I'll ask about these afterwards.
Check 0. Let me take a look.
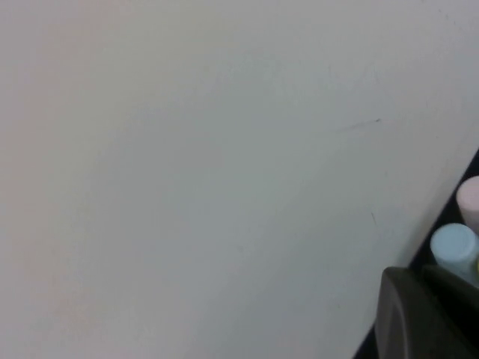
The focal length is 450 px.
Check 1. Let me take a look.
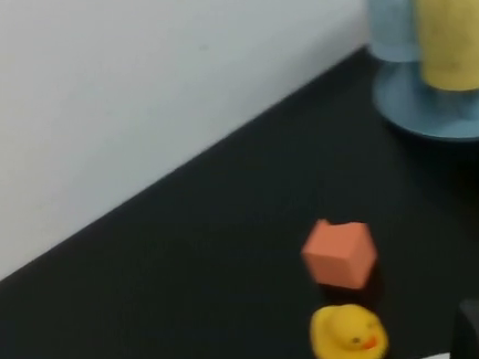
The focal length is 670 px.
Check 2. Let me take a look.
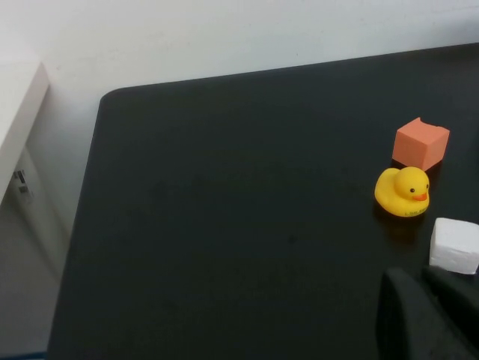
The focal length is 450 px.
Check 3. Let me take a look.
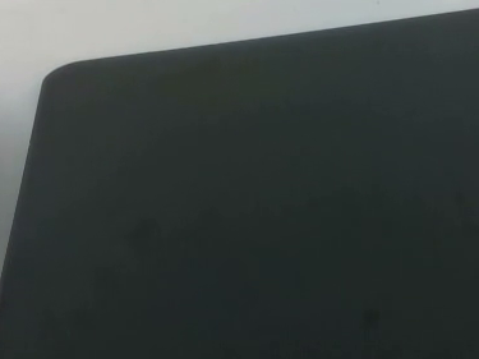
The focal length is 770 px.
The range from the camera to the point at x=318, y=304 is 42 centimeters.
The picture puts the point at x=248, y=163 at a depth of 54 centimeters.
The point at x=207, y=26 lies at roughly 67 centimeters from the camera.
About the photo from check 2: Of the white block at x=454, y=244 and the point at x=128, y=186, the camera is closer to the white block at x=454, y=244.
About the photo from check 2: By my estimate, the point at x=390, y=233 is 42 centimeters from the camera.
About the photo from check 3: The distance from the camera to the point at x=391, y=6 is 67 centimeters.
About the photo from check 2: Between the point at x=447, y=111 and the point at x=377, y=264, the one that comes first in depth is the point at x=377, y=264.
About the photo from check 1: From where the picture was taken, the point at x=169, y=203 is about 68 centimeters away.
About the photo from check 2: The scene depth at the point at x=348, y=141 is 53 centimeters.
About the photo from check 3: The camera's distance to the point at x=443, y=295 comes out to 42 centimeters.
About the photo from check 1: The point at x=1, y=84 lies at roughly 58 centimeters from the camera.
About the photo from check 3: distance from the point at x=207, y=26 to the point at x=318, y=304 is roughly 33 centimeters
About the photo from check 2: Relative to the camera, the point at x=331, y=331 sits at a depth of 35 centimeters.
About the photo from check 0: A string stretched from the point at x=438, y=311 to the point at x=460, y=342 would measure 1 centimeter.
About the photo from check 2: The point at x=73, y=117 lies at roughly 69 centimeters from the camera.
